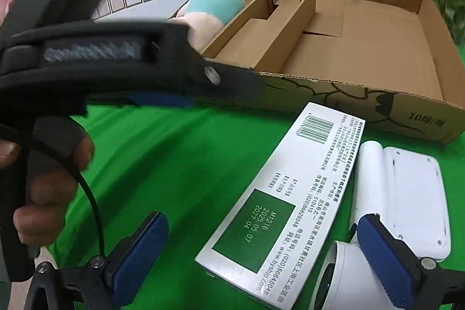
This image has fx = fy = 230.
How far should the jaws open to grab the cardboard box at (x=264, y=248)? It's about 6 cm across.
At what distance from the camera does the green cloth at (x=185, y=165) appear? Somewhere near 21 cm.
